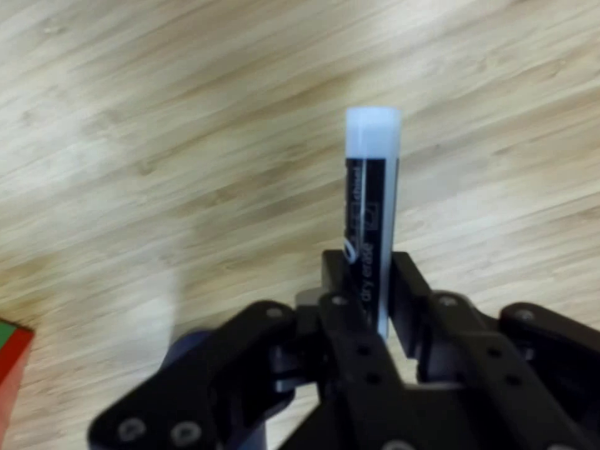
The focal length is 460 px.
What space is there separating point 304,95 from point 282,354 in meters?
0.12

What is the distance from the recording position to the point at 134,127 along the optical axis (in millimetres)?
210

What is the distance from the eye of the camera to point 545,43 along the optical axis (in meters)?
0.19

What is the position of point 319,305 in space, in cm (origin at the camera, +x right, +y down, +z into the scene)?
(0.5, 2.2, 12.6)

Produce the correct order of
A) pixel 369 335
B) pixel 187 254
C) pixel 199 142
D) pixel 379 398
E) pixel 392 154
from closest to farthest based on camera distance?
pixel 379 398
pixel 369 335
pixel 392 154
pixel 199 142
pixel 187 254

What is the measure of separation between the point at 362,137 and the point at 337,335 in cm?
6.7

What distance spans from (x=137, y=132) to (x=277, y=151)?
0.215 ft

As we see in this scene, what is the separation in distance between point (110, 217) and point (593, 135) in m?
0.24

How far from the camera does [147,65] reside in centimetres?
19.5

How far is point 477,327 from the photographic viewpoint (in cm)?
11.4

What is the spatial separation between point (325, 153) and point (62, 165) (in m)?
0.13

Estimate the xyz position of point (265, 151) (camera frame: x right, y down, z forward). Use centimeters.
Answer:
(-1.6, -3.5, 21.6)

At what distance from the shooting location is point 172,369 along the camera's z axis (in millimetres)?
97

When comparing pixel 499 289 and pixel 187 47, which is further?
pixel 499 289

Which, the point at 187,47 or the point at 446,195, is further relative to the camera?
the point at 446,195

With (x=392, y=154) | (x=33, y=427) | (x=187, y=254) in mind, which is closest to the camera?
(x=392, y=154)

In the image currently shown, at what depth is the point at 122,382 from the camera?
29.9 cm

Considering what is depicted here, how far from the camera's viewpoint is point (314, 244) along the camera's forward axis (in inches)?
9.61

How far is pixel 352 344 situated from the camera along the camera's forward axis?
0.328ft

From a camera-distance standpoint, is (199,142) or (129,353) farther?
(129,353)

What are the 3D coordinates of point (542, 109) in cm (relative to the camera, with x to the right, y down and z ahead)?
(10.8, -5.1, 20.8)

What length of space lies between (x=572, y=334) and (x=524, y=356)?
0.01m

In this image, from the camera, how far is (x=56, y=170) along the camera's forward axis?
22.0 cm
